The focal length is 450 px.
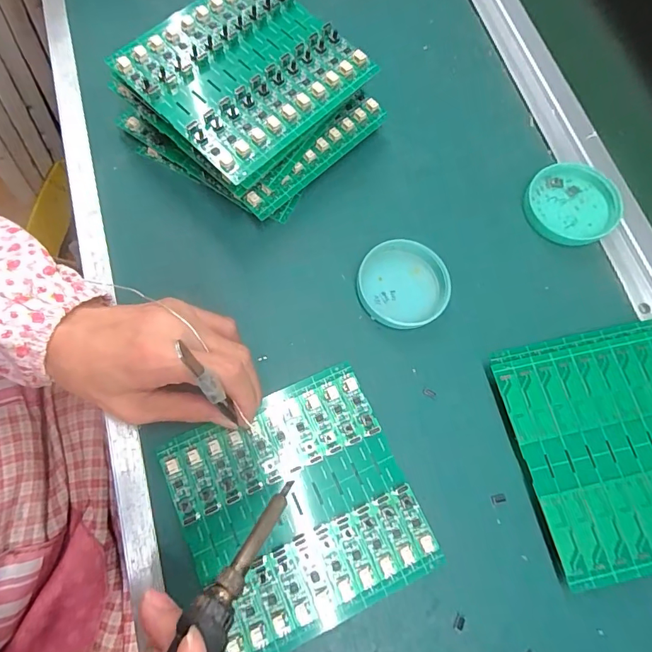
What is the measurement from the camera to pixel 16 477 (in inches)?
13.37

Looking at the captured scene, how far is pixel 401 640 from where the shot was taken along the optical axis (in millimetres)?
281

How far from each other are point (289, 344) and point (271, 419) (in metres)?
0.052

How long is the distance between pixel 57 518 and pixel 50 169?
34.77 inches

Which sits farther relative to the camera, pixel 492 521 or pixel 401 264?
pixel 401 264

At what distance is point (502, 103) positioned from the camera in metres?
0.398

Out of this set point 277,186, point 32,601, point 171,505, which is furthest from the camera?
point 32,601

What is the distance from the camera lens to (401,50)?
39.5 cm

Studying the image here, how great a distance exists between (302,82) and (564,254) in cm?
23.7

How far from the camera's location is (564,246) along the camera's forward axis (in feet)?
1.187

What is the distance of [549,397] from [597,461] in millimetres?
46

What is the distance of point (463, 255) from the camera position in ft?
1.147

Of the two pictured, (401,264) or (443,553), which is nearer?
(443,553)

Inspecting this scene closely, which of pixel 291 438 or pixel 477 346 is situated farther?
pixel 477 346

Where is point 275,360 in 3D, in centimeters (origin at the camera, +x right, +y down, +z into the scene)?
(-3.6, 2.3, 31.0)

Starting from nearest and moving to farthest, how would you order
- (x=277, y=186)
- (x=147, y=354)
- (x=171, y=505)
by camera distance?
(x=147, y=354)
(x=171, y=505)
(x=277, y=186)

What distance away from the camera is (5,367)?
27.5 centimetres

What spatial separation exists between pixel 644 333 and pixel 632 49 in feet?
1.310

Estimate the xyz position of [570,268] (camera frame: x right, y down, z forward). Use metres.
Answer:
(0.184, -0.046, 0.359)

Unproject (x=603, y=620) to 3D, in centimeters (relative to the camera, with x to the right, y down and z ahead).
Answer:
(16.3, 17.3, 30.0)

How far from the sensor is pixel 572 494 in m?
0.304

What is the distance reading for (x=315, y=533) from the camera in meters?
0.287

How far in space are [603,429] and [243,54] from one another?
351mm
